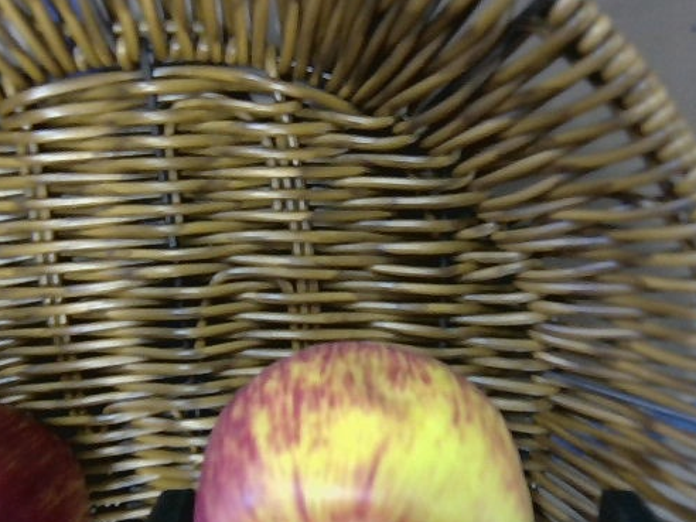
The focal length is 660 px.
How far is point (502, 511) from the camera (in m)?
0.116
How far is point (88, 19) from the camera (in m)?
0.139
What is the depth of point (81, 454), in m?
0.179
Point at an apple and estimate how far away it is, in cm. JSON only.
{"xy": [364, 504], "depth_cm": 11.1}
